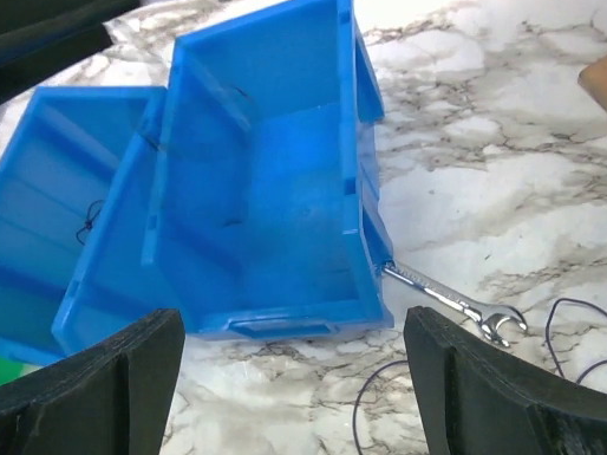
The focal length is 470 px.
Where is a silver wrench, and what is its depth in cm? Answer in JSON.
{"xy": [488, 316], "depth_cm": 33.4}
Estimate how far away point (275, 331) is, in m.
0.341
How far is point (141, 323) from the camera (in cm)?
12.7
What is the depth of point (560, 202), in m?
0.345
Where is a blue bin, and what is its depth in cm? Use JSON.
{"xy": [267, 241], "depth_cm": 41.1}
